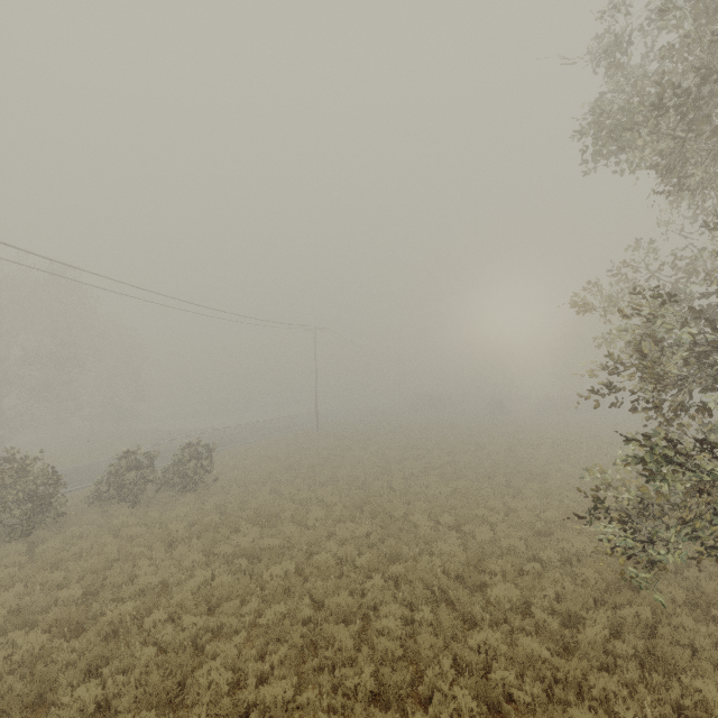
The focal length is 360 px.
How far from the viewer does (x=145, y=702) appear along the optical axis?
6.07 meters

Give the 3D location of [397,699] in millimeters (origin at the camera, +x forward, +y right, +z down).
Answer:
(6059, 653, 5746)

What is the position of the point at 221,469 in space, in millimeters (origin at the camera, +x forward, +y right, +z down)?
(23453, -8978, 7219)

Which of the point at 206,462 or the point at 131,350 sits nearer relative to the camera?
the point at 206,462

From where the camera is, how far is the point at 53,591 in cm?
968

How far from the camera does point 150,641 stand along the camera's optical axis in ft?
25.6

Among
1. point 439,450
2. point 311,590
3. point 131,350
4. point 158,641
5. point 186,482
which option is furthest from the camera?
point 131,350

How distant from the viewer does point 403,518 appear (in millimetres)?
13805

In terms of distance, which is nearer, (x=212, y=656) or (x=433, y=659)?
(x=433, y=659)

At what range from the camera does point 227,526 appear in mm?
13055

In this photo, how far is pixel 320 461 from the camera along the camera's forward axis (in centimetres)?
2431

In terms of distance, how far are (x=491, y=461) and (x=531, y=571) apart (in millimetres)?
13407

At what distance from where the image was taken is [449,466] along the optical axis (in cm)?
2064

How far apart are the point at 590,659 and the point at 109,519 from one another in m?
16.5

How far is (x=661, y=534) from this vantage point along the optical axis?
7.54 m

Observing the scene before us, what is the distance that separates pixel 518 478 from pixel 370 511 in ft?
28.0

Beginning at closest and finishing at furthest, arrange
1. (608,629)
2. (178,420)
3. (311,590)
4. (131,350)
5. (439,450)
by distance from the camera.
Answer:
(608,629) → (311,590) → (439,450) → (131,350) → (178,420)

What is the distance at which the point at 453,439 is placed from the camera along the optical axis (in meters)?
31.7

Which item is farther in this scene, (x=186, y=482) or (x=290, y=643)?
(x=186, y=482)

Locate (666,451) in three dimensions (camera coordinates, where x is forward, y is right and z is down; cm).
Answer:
(580, 497, 149)

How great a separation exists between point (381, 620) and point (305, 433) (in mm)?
31075
